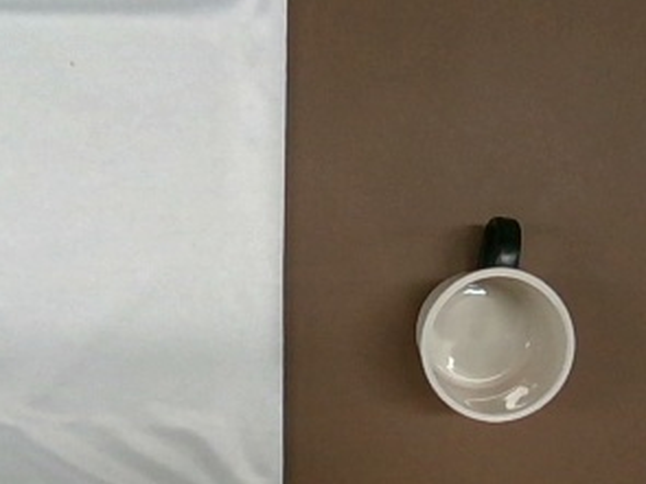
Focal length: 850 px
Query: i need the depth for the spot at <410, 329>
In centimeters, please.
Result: 60.5 centimeters or so.
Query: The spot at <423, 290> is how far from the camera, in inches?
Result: I'd estimate 23.8 inches.
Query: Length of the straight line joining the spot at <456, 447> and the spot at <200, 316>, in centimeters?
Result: It comes to 20.8 centimeters.
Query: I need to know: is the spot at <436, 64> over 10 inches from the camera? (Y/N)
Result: Y
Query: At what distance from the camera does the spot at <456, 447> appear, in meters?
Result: 0.603 meters, roughly.
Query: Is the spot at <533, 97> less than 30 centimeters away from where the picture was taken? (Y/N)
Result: N
